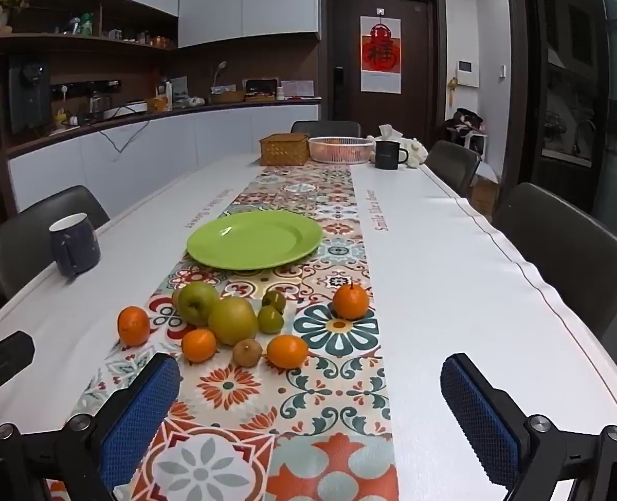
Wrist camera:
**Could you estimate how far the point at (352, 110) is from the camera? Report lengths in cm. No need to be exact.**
Around 239 cm.

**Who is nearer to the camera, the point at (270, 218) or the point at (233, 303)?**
The point at (233, 303), it seems.

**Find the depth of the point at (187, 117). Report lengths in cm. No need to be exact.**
It's 191 cm away.

